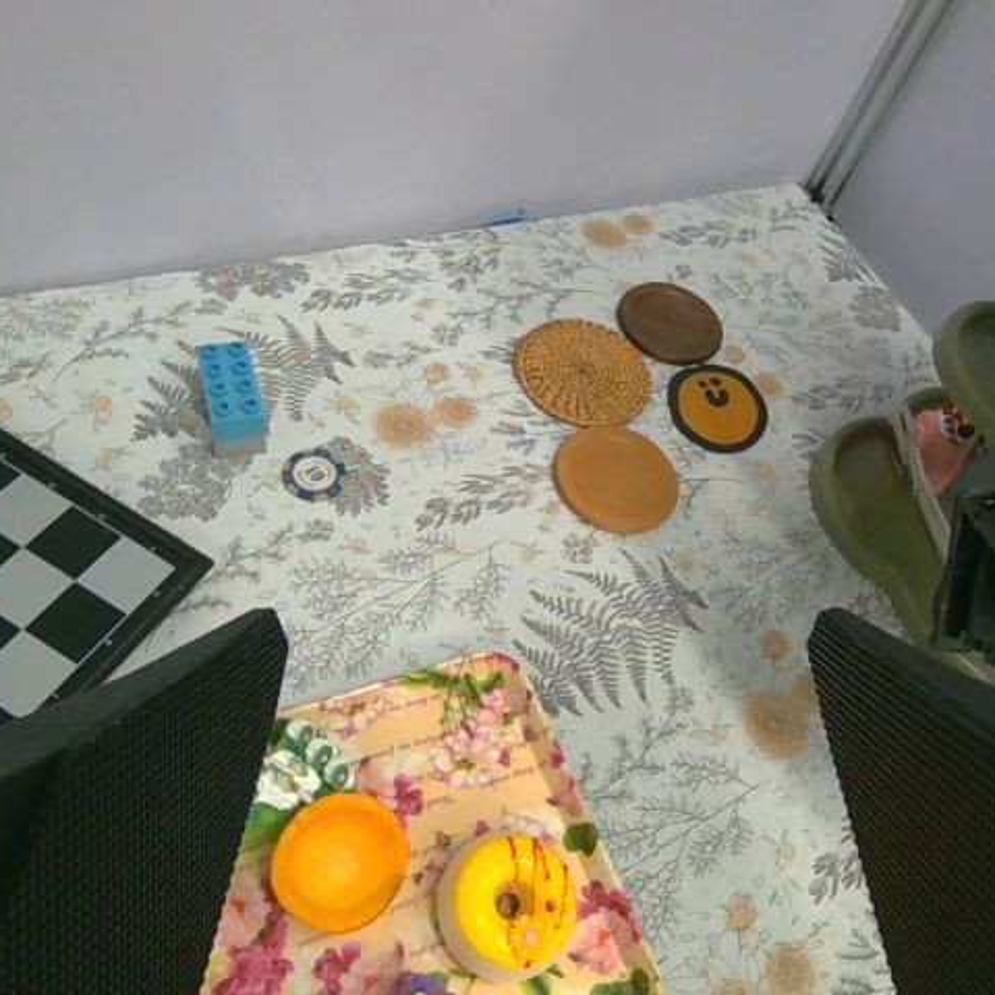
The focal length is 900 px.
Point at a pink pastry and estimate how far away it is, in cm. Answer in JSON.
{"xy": [942, 432], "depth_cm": 66.6}
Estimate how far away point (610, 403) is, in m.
0.670
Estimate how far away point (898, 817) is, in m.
0.112
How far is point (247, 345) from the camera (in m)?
0.623
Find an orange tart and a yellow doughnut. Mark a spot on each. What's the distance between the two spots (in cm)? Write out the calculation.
Orange tart: pixel (338, 861), depth: about 41.6 cm
Yellow doughnut: pixel (508, 900), depth: about 44.8 cm
Offset across the image: about 8.4 cm
Depth offset = 44.8 - 41.6 = 3.2 cm
Total distance = sqrt(offset across the image^2 + depth offset^2) = sqrt(8.4^2 + 3.2^2) = 9.0 cm
